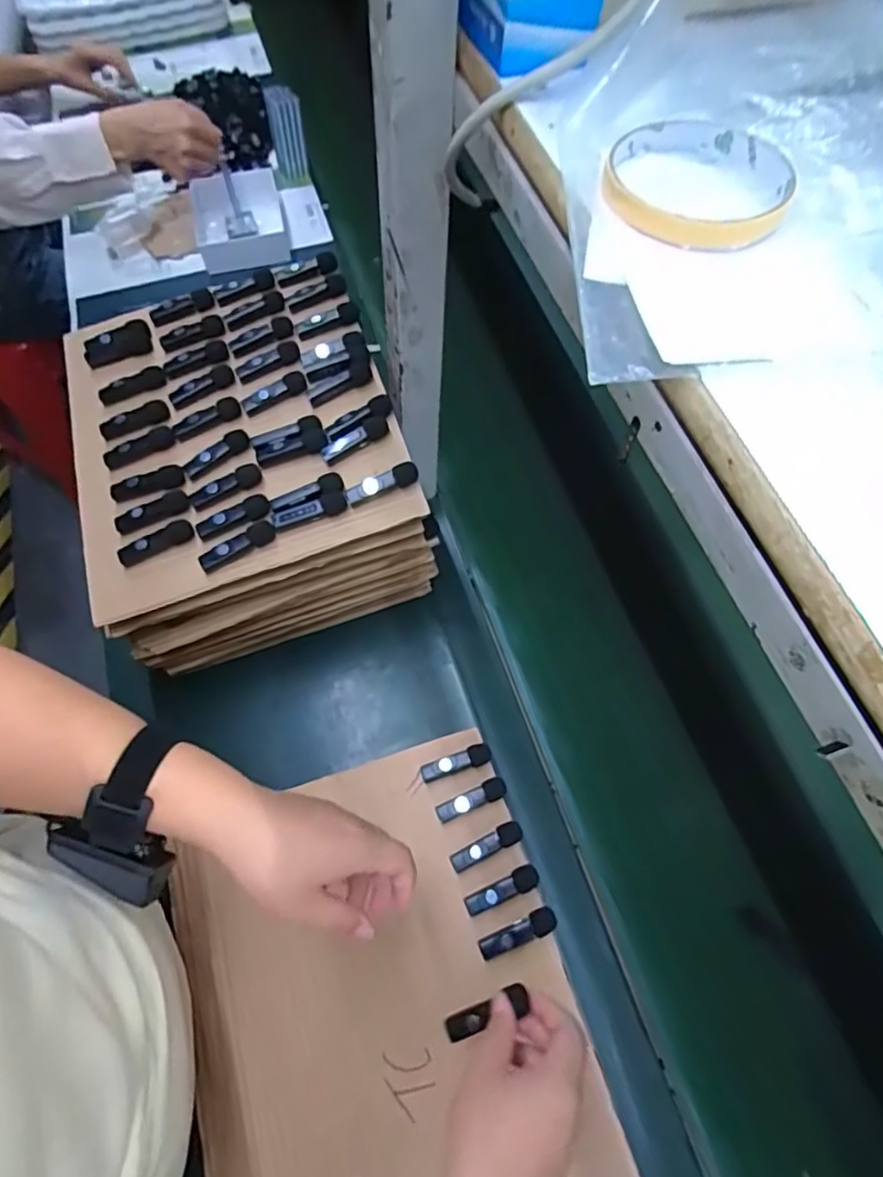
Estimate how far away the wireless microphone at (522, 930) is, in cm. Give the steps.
Edge pixels: (481, 955), (555, 915)
Real span parallel to the image plane ≈ 6.9 cm
Span in the image = √((555 − 481)² + (955 − 915)²) = 84 px
Focal length ≈ 600 px
Distance from the camera = focal length × real span / span in the image = 600 × 6.9 / 84 = 49.3 cm
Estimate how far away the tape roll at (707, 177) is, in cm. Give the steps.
Edge pixels: (601, 185), (796, 185)
Real span parallel to the image plane ≈ 8.7 cm
Span in the image = 796 − 601 = 195 px
Distance from the camera = focal length × real span / span in the image = 600 × 8.7 / 195 = 26.8 cm
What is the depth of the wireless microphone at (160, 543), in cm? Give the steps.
Edge pixels: (118, 559), (193, 526)
Real span parallel to the image plane ≈ 7.0 cm
Span in the image = √((193 − 118)² + (559 − 526)²) = 82 px
Distance from the camera = focal length × real span / span in the image = 600 × 7.0 / 82 = 51.2 cm
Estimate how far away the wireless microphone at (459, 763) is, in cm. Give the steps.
Edge pixels: (421, 777), (490, 750)
Real span parallel to the image plane ≈ 7.0 cm
Span in the image = √((490 − 421)² + (777 − 750)²) = 74 px
Distance from the camera = focal length × real span / span in the image = 600 × 7.0 / 74 = 56.8 cm
